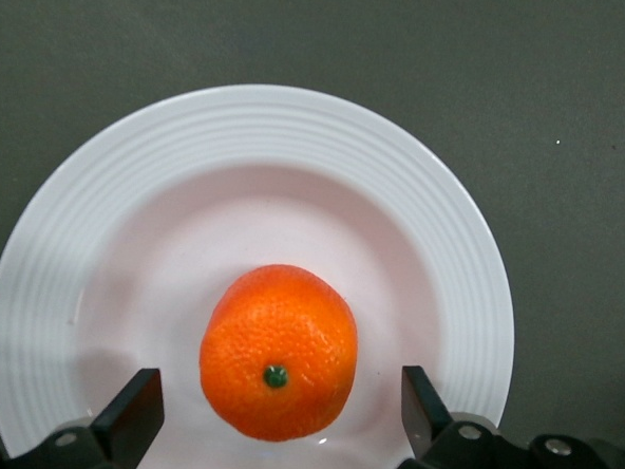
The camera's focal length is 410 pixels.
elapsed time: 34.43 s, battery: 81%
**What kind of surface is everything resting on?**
A plain dark grey surface

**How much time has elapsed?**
The elapsed time is 34.43 s.

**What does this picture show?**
An orange citrus fruit with a green stem end sits on a white ridged plate, with two black gripper fingers at the bottom of the view.

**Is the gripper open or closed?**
Open

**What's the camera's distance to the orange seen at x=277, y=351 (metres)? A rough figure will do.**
0.14 meters.

